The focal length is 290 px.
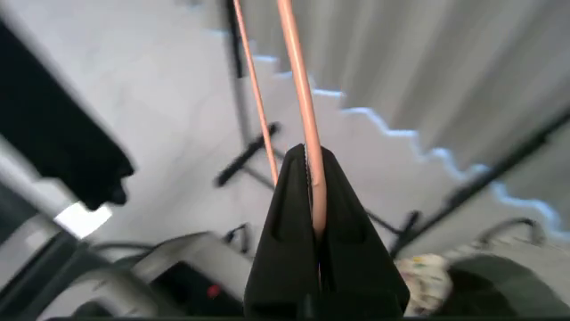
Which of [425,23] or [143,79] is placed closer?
[425,23]

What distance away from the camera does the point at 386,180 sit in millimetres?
1234

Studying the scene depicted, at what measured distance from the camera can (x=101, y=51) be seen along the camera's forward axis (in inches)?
62.87

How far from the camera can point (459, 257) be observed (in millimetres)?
649

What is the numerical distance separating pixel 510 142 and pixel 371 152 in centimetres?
51.2

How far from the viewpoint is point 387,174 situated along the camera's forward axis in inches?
49.13

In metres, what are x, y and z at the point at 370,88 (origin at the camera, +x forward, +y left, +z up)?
(1.321, -0.406, 0.326)

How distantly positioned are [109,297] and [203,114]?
1097 mm

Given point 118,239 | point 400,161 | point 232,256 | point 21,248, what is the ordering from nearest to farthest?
1. point 21,248
2. point 232,256
3. point 118,239
4. point 400,161

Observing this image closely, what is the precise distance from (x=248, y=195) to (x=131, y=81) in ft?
2.97

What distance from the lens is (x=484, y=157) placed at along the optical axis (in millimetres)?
1150

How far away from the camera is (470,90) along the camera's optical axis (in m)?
1.00

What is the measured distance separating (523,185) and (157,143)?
1.55m

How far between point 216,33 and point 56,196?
116.1cm

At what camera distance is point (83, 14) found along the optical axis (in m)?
1.76

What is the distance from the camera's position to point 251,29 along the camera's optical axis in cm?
154.9

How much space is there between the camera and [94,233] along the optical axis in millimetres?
1076

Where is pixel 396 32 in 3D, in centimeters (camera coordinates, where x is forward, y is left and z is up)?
(107.2, -43.2, 47.7)

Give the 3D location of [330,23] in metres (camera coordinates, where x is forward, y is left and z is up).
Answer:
(1.211, -0.207, 0.575)

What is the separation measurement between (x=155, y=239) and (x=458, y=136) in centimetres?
127.4

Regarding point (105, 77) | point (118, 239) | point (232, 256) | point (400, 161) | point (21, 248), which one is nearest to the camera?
point (21, 248)

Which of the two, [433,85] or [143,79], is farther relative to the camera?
[143,79]
